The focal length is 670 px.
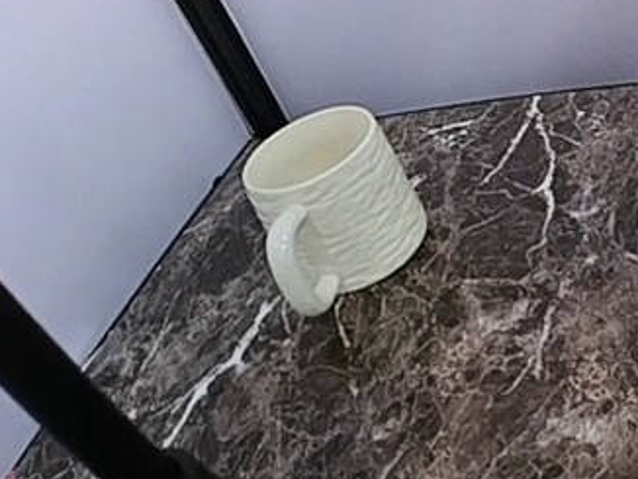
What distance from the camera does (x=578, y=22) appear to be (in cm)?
53.4

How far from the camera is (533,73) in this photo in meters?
0.586

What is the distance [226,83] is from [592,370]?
51.7cm

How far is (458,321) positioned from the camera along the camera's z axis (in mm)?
369

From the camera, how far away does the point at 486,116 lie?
0.526 m

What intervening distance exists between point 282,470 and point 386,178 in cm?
18.0

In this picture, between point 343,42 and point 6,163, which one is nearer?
point 6,163

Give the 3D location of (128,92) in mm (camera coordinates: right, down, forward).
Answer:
(-174, -139, 598)

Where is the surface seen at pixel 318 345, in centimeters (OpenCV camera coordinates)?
(0.0, 6.4, 40.4)

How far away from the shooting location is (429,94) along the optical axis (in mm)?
650

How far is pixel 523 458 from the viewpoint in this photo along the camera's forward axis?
0.284 m

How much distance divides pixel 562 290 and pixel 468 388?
78 mm

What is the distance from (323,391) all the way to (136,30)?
1.359 ft

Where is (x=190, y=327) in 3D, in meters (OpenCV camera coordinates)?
(-0.092, 0.063, 0.475)

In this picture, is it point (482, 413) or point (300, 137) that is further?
point (300, 137)

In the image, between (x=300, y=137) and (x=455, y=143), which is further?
(x=455, y=143)

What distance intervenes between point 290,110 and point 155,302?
0.304 metres

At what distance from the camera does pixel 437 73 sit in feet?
2.070

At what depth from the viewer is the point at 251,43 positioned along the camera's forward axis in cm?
69.3

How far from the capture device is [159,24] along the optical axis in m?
0.636

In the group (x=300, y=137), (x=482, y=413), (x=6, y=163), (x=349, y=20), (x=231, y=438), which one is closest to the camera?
(x=482, y=413)

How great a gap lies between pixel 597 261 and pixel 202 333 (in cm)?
26.7

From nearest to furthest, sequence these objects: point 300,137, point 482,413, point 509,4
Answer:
point 482,413, point 300,137, point 509,4
